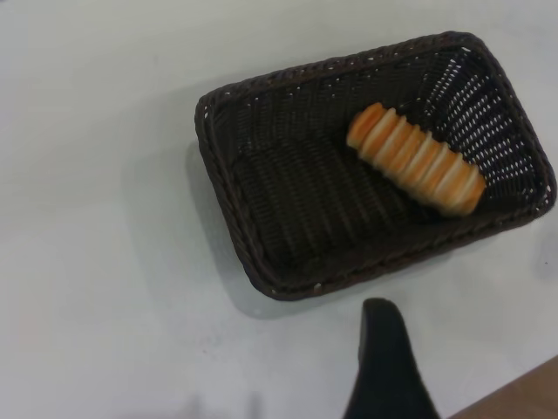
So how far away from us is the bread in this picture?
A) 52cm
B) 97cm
A)
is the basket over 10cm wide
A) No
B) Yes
B)
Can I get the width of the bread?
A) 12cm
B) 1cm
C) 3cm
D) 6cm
D)
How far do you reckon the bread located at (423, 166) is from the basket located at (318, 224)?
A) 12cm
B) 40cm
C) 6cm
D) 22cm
A)
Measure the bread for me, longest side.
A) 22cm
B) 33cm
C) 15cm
C)
